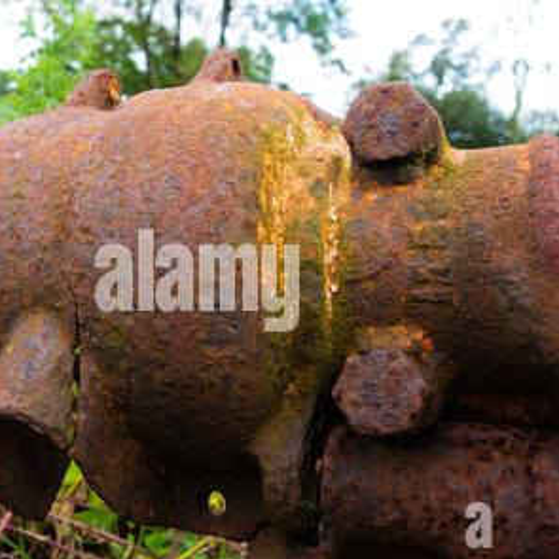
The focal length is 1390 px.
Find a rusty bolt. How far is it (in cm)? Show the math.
Pixel: (385, 393)
Endpoints: (340, 376), (438, 412)
Span in the image = √((438 − 340)² + (412 − 376)²) = 104 px
True span ≈ 4.4 cm
Distance from the camera = focal length × true span / span in the image = 1390 × 4.4 / 104 = 58.8 cm
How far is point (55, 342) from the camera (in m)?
0.63
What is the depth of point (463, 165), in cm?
60.8
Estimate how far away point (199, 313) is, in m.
0.59
